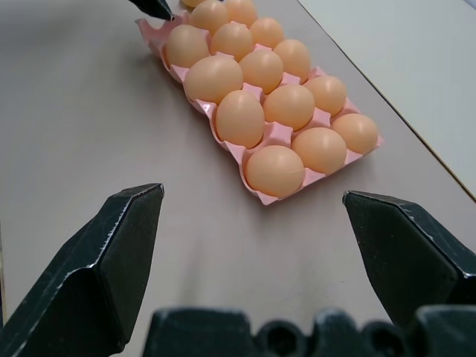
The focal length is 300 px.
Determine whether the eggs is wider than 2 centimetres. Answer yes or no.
Yes
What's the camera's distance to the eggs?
The camera is 25.1 centimetres from the eggs.
